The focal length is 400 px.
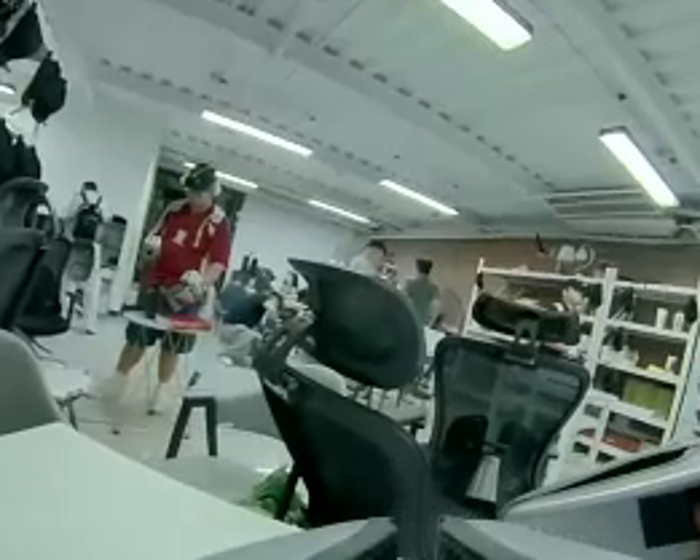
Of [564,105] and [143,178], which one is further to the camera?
[143,178]

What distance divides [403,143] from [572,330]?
11.371 ft

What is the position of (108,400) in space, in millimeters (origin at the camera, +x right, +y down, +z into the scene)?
(-1620, 763, 2487)

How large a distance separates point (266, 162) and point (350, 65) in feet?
5.683

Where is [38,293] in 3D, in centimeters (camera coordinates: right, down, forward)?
(-206.2, 5.0, 242.6)

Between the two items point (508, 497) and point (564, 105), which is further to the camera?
point (564, 105)

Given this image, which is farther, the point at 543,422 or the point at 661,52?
the point at 661,52

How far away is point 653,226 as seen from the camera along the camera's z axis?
140.12 inches

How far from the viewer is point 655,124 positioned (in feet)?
7.434

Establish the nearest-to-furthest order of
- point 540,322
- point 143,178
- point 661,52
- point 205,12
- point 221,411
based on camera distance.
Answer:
point 540,322
point 221,411
point 661,52
point 205,12
point 143,178

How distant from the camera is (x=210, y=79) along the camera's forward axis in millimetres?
3925

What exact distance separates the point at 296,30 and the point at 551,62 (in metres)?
1.787

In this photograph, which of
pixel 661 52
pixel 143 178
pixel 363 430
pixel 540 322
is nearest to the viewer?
pixel 363 430

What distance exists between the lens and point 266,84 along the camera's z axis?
380.1 centimetres

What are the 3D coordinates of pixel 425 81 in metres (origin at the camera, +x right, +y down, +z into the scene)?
(0.579, -1.647, 3.163)

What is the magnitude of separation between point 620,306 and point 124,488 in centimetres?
445.8

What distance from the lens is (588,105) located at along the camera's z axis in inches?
103.58

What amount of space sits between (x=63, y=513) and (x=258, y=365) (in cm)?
35.5

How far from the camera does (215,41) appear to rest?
3.245 meters

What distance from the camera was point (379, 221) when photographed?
480.2cm

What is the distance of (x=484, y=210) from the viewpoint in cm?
477.3

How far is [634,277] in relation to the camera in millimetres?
3708

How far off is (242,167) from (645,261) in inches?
180.94
